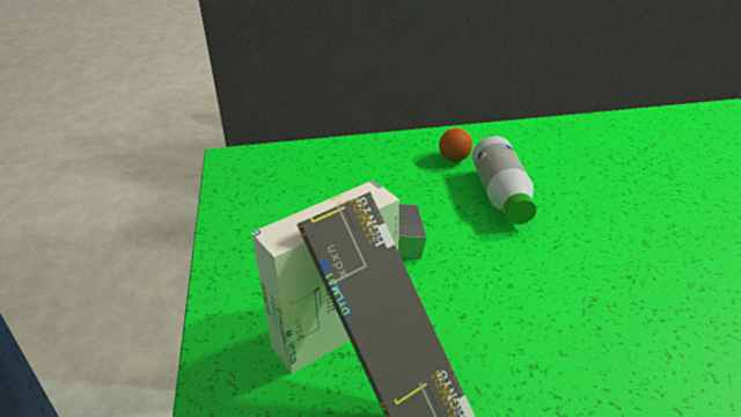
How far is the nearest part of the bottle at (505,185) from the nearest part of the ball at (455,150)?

12 millimeters.

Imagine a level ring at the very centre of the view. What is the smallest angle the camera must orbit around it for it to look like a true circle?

53°.

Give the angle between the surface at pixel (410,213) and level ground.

10°.

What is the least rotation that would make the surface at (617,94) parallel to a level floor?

90°.

